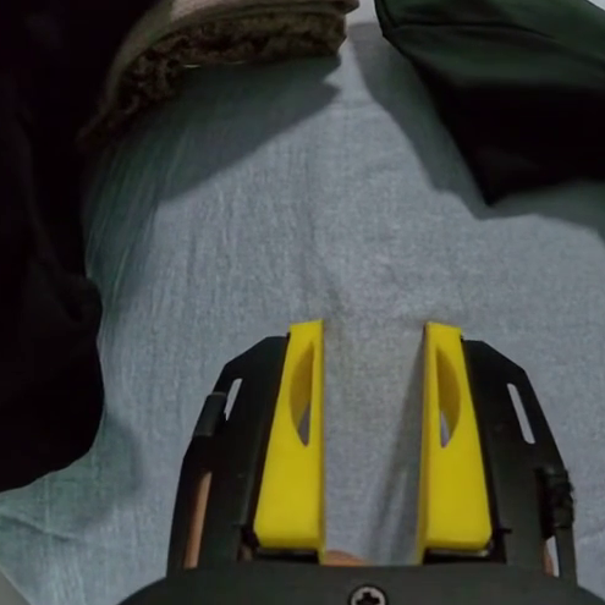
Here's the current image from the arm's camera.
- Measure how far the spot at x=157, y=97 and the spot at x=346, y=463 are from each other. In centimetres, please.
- Taking depth into account, the spot at x=157, y=97 and the spot at x=346, y=463 are 27.9 cm apart.
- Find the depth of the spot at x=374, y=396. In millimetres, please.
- The z-distance from the camera to the spot at x=374, y=396 is 156 mm.
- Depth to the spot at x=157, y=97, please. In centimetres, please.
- The z-distance from the camera to the spot at x=157, y=97 is 23.1 cm.
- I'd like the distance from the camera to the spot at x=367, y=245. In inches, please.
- The spot at x=367, y=245 has a depth from the camera of 7.1 in.
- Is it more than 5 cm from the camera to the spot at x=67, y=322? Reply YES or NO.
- YES
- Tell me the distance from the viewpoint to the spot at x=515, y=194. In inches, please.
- The range from the camera to the spot at x=515, y=194 is 6.9 in.
